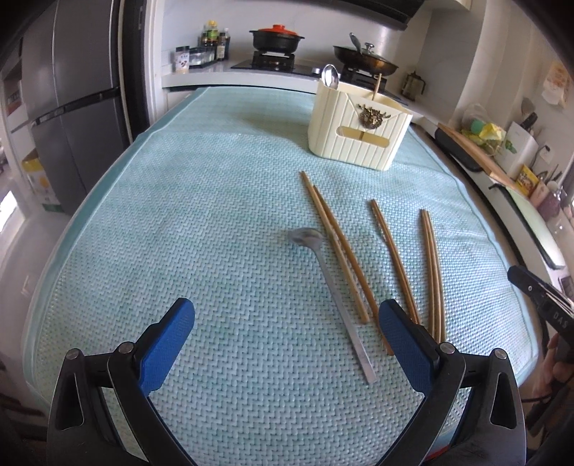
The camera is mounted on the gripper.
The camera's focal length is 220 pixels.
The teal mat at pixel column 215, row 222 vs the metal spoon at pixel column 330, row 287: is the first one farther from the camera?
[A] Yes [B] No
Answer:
A
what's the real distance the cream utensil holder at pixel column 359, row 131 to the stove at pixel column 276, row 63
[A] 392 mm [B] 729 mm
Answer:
B
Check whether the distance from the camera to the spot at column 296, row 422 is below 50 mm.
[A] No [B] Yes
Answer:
A
